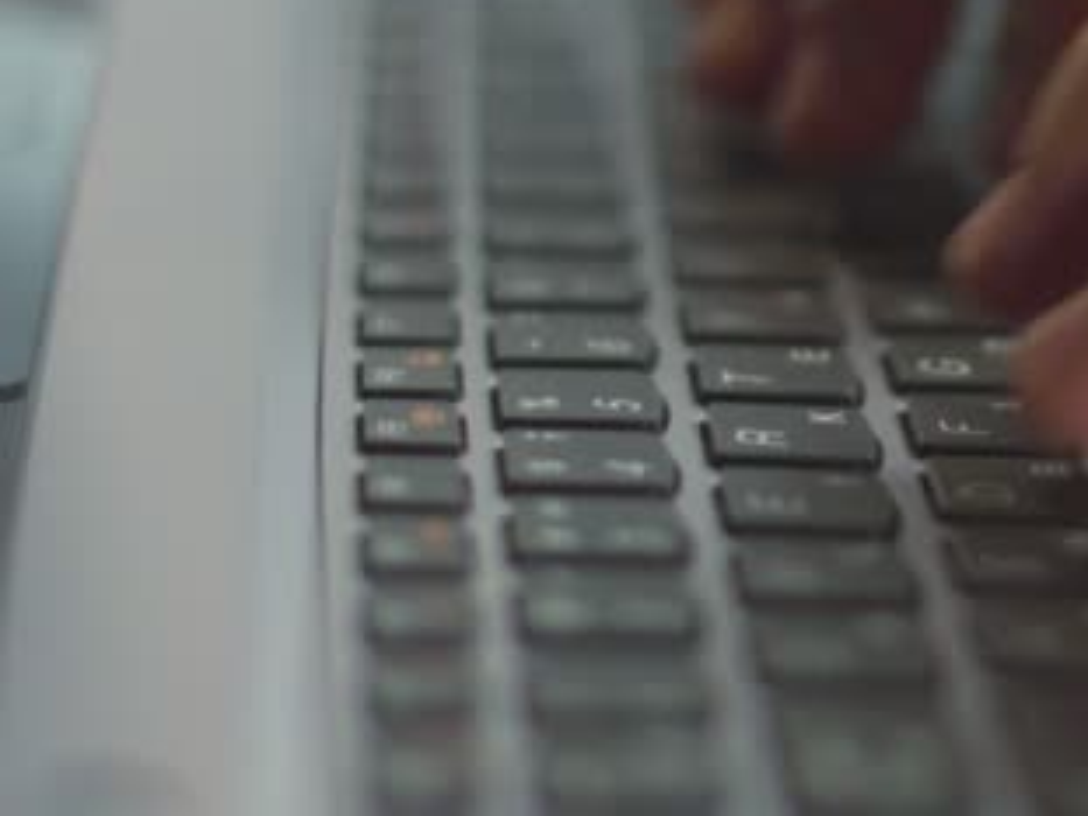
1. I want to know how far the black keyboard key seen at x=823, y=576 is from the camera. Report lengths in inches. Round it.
14in
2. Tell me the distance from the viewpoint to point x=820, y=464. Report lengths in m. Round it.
0.38m
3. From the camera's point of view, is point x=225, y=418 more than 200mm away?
yes
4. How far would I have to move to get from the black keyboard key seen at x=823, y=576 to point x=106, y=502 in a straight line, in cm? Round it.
6cm
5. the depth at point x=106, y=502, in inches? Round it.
14in
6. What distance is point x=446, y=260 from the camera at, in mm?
425mm
